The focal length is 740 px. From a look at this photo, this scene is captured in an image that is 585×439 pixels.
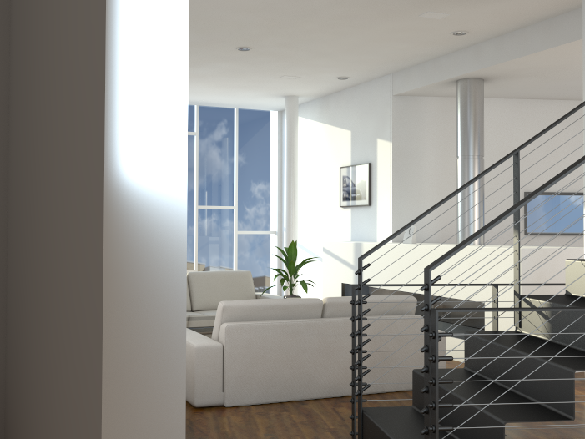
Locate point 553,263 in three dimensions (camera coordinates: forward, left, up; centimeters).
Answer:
(505, -175, -29)

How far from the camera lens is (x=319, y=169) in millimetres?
8148

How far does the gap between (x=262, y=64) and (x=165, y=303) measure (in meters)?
5.51

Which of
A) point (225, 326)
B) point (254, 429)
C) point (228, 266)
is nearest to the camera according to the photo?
point (254, 429)

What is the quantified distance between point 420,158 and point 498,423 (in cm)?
458

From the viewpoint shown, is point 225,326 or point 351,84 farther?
point 351,84

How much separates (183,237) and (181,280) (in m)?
0.07

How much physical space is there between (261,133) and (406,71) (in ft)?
8.95

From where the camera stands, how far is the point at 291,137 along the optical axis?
7.99 meters

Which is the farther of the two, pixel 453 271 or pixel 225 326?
pixel 453 271

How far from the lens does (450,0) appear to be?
468cm

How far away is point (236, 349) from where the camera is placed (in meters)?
4.01

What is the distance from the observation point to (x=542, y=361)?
2729 mm

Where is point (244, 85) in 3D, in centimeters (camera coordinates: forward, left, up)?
(741, 49, 135)

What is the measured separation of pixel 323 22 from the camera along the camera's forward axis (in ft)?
16.9

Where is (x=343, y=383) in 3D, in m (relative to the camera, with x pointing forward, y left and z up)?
(4.28, -0.29, -0.94)

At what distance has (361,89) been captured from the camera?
7.35m

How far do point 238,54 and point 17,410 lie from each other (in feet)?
13.9

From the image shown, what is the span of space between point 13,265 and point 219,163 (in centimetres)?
620

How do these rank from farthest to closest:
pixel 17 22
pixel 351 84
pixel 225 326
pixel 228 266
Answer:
pixel 228 266, pixel 351 84, pixel 225 326, pixel 17 22

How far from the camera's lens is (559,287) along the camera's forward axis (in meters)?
5.07

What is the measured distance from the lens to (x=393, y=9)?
486 centimetres

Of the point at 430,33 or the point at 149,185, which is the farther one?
the point at 430,33
